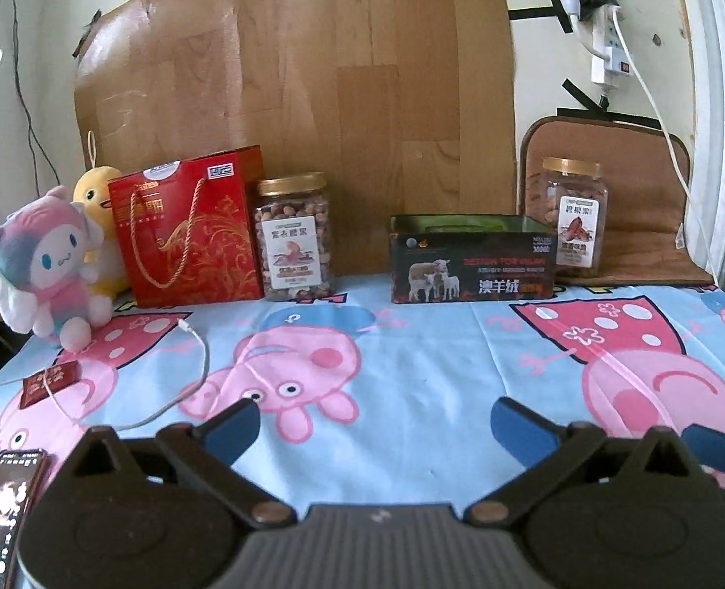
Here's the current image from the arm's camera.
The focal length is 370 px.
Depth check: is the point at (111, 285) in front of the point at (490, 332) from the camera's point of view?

No

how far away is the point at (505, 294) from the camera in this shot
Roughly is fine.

Roughly 408 millimetres

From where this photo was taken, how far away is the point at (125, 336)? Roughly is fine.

Roughly 389 millimetres

